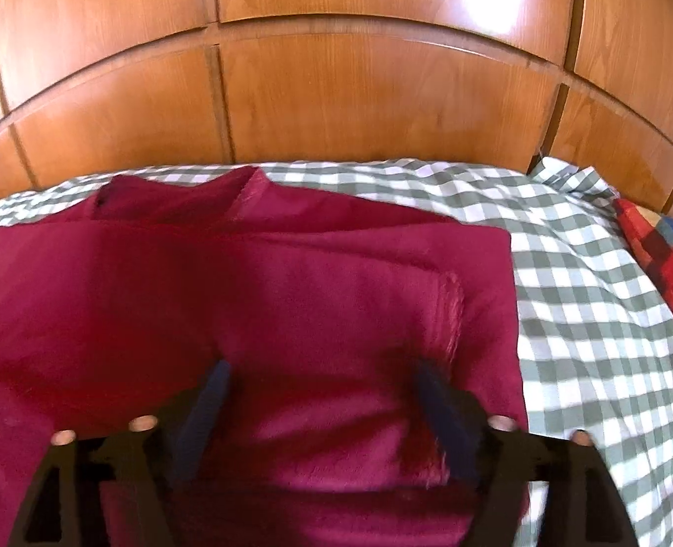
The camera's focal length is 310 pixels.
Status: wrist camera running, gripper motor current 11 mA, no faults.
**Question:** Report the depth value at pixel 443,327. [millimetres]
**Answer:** Around 118 mm.

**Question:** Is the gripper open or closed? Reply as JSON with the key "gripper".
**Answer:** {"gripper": "open"}

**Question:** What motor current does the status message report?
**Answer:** The status message reports a gripper motor current of 11 mA.

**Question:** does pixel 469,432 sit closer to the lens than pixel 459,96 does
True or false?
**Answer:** true

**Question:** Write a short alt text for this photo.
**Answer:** Gripper fingers reach over a folded dark red piece of fabric lying on a checked sheet in front of curved wooden panels.

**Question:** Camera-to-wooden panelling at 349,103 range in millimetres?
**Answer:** Depth: 278 mm.

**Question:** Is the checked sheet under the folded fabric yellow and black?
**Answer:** No, the checked sheet is grey-green and white.

